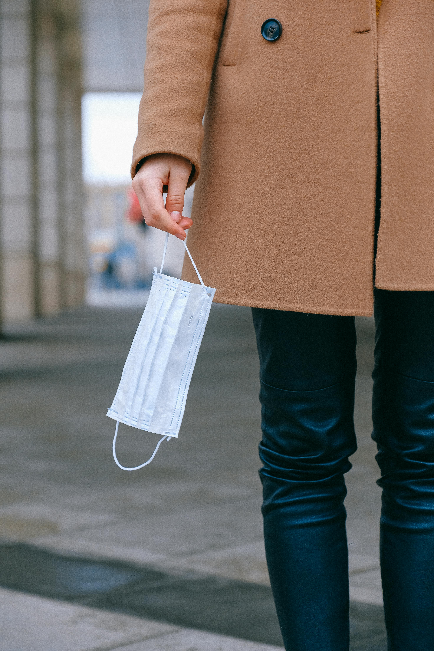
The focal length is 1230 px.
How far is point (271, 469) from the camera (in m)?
1.551
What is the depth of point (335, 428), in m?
1.523
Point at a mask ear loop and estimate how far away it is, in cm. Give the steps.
Pixel: (142, 465)
Edge pixels: (112, 450), (169, 440)
Apparent size = √((169 − 112)² + (450 − 440)²) = 58 px
True size ≈ 7.0 cm
Distance from the camera = focal length × true size ÷ apparent size = 1230 × 7.0 ÷ 58 = 148.4 cm
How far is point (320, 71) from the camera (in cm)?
149.2
